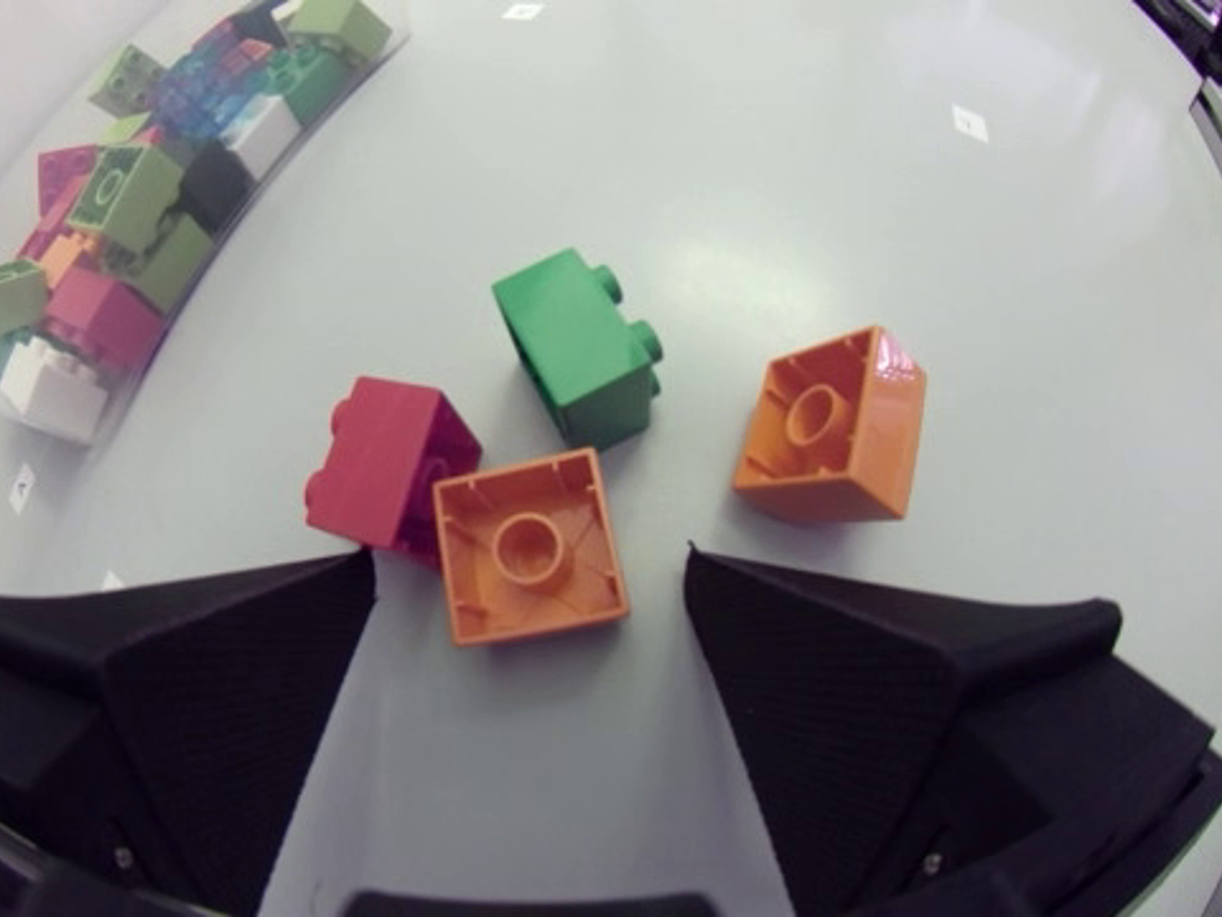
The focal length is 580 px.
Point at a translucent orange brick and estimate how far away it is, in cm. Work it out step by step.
Location: (528, 536)
Opposite edges: (444, 565), (609, 532)
Size in pixels = √((609 − 444)² + (565 − 532)²) = 168 px
True size ≈ 3.1 cm
Distance from the camera = focal length × true size / size in pixels = 580 × 3.1 / 168 = 10.7 cm
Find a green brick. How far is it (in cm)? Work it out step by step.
Location: (589, 355)
Opposite edges: (532, 376), (635, 321)
Size in pixels = √((635 − 532)² + (376 − 321)²) = 117 px
True size ≈ 2.2 cm
Distance from the camera = focal length × true size / size in pixels = 580 × 2.2 / 117 = 10.9 cm
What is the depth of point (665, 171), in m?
0.159
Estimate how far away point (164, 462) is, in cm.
15.2
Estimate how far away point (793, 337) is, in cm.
13.2
